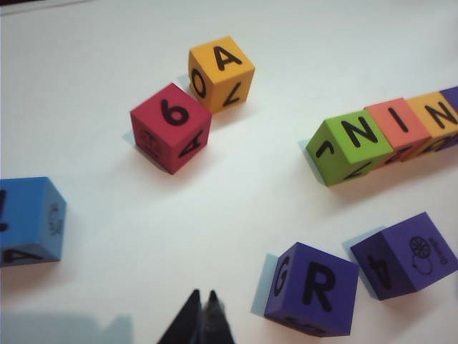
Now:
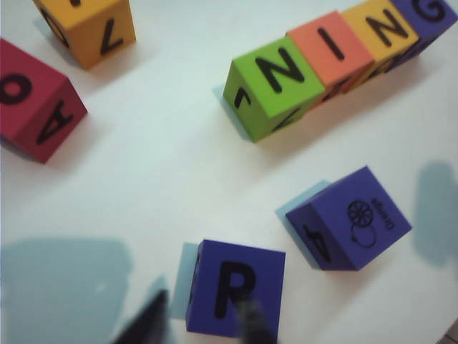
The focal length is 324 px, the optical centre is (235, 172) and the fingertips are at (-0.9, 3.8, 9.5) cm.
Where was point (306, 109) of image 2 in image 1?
[372, 167]
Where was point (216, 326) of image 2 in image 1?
[303, 310]
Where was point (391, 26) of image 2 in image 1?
[444, 114]
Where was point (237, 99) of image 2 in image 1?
[319, 150]
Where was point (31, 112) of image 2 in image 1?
[186, 133]
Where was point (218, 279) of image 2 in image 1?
[306, 274]
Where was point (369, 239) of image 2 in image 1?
[427, 268]
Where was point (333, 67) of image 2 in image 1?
[399, 136]
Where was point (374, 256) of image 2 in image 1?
[431, 282]
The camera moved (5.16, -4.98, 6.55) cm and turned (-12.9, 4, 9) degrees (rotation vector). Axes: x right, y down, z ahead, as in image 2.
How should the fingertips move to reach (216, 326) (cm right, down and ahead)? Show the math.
Match in image 1: (303, 310)
Lens distortion: small
Corrected for the turn = (303, 310) rotated by (12.9, -4, -9) degrees = (290, 220)
Parallax in y = 220 - 326 = -106 px
Pixels from centre = 220 - 172 = 48 px
Depth = (focal length * move down - pixels from centre * move ahead) / parallax = (324 * (-4.98) - 48 * 6.55) / (-106) = (-1613.52 - 314.4) / (-106) = -1927.92 / (-106) = 18.2 cm
Right of the camera = (x - centre x) * depth / focal length = (216 - 235) * 18.2 / 324 = -1.1 cm
Down from the camera = (y - centre y) * depth / focal length = (326 - 172) * 18.2 / 324 = 8.7 cm
Offset = (right, down, depth) - fingertips = (-1.1, 8.7, 18.2) - (-0.9, 3.8, 9.5) = (-0.2, 4.9, 8.7) cm
Between the fingers? no
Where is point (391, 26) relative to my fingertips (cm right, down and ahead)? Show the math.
Match in image 1: (444, 114)
Lens distortion: small
Corrected for the turn = (444, 114) rotated by (12.9, -4, -9) degrees = (411, 6)
Parallax in x = 411 - 391 = 20 px
Pixels from centre = 411 - 235 = 176 px
Depth = (focal length * move right - pixels from centre * move ahead) / parallax = (324 * 5.16 - 176 * 6.55) / 20 = (1671.84 - 1152.8) / 20 = 519.04 / 20 = 26.0 cm
Right of the camera = (x - centre x) * depth / focal length = (391 - 235) * 26.0 / 324 = 12.5 cm
Down from the camera = (y - centre y) * depth / focal length = (26 - 172) * 26.0 / 324 = -11.7 cm
Offset = (right, down, depth) - fingertips = (12.5, -11.7, 26.0) - (-0.9, 3.8, 9.5) = (13.4, -15.5, 16.5) cm
Between the fingers? no
